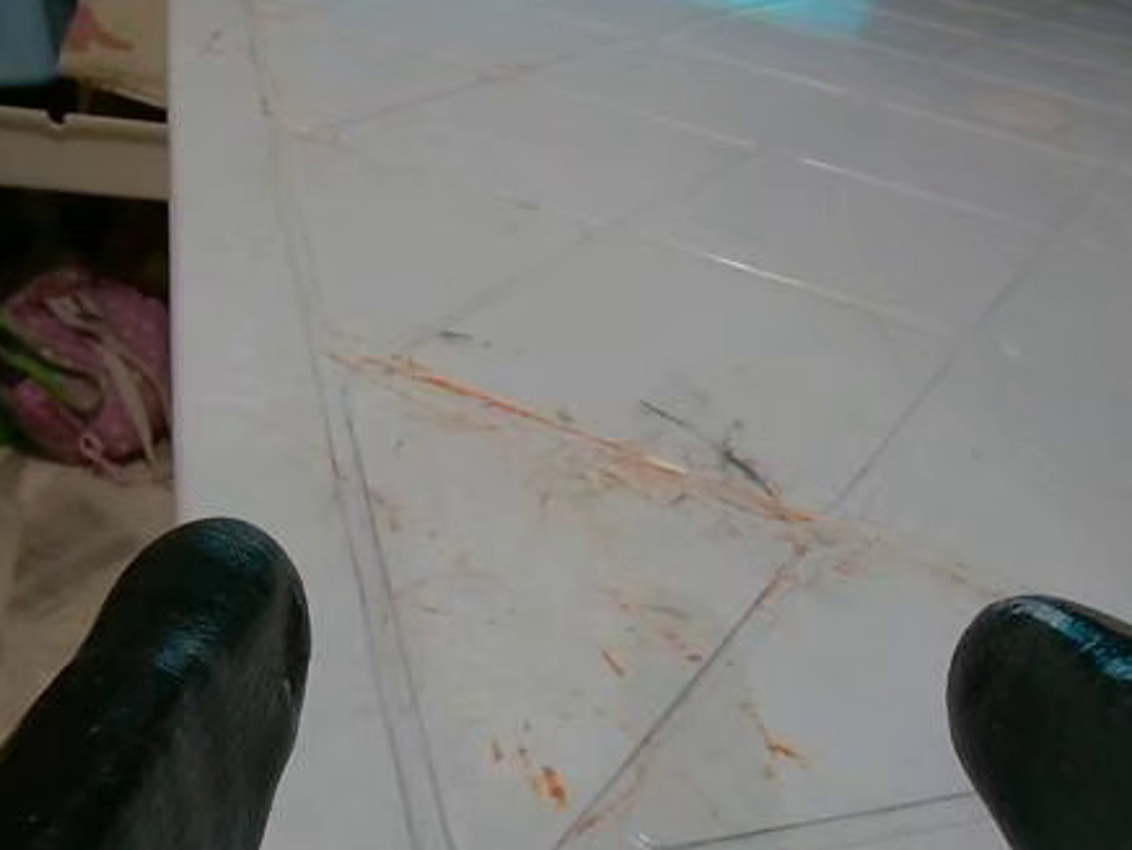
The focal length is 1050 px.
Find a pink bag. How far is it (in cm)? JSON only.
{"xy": [99, 413], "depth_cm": 116.0}
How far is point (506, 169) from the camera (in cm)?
35.0
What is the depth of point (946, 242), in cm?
35.7
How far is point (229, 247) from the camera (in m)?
0.282
